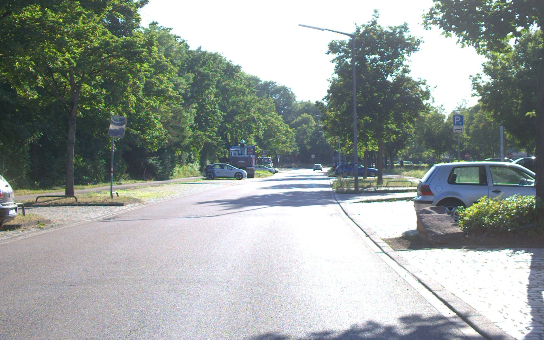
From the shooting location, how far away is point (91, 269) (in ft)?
47.3

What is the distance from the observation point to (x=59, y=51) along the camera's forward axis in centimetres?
2638

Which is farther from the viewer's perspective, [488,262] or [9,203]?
[9,203]

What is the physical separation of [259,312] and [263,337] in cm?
133

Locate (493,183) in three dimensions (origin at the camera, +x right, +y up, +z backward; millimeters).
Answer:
(4789, -354, -20783)

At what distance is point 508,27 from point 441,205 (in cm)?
494

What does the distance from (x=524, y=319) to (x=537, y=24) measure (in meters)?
9.46

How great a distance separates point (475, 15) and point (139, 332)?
10993 millimetres

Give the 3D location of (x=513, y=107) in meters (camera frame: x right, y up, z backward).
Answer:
(14.95, 3.61, -59.71)

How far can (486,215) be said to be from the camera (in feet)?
57.7

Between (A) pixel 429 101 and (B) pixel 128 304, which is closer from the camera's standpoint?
(B) pixel 128 304

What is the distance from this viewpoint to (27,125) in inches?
1853

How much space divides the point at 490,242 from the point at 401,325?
7.96 metres

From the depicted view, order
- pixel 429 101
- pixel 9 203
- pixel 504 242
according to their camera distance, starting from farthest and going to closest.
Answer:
pixel 429 101 → pixel 9 203 → pixel 504 242

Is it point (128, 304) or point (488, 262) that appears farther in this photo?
point (488, 262)

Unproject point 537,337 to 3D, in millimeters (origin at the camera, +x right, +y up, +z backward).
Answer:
(2345, -1486, -8522)

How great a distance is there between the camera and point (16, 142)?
154 feet

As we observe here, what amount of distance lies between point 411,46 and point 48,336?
2010 inches

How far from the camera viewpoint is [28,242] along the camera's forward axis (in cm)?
2071

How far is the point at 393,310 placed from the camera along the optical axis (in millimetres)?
10206

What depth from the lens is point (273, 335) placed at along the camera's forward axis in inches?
347

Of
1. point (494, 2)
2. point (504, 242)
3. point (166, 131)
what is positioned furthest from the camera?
point (166, 131)

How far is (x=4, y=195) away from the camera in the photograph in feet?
69.6
